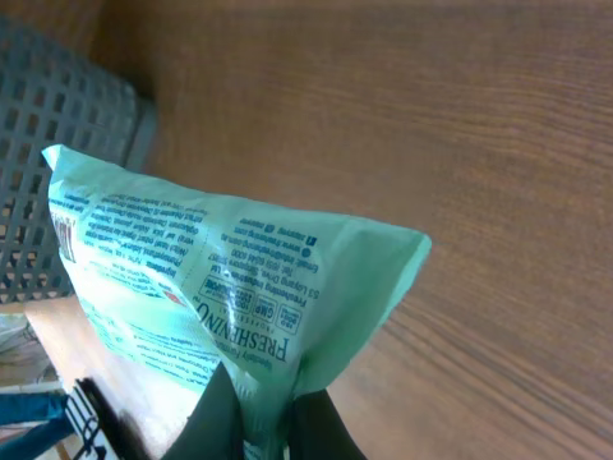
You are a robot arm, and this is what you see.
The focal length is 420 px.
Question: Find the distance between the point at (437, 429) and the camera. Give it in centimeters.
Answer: Close to 31.6cm.

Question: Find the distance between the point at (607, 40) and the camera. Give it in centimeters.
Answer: Close to 29.0cm.

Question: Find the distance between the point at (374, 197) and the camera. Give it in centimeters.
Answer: Close to 37.5cm.

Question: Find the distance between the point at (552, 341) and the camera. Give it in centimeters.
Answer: Close to 28.3cm.

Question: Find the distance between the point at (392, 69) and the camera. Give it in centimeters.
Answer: Close to 38.3cm.

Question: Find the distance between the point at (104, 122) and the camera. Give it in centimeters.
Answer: Close to 54.3cm.

